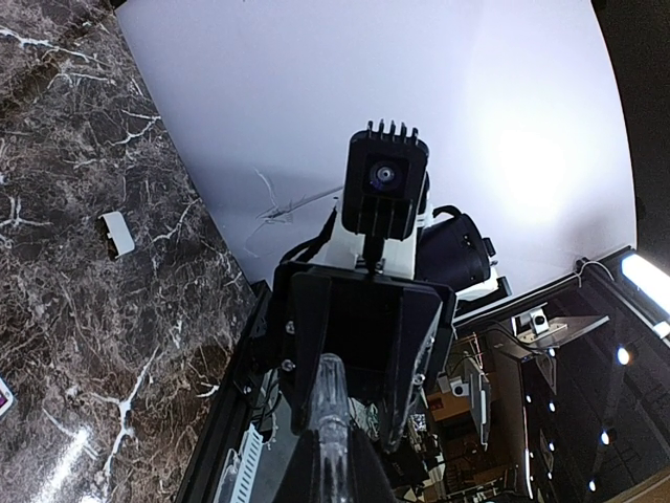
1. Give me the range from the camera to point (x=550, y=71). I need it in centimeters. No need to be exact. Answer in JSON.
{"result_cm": 58}
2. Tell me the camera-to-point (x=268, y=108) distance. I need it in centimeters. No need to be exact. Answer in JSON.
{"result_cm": 65}
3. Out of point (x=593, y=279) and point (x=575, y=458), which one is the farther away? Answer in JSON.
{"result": "point (x=575, y=458)"}
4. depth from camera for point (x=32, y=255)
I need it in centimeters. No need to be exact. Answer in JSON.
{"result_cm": 27}
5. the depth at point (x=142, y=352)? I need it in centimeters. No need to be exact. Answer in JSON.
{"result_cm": 37}
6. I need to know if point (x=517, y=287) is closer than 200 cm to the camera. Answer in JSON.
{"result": true}
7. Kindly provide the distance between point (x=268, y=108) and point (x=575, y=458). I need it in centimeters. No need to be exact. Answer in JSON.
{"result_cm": 569}
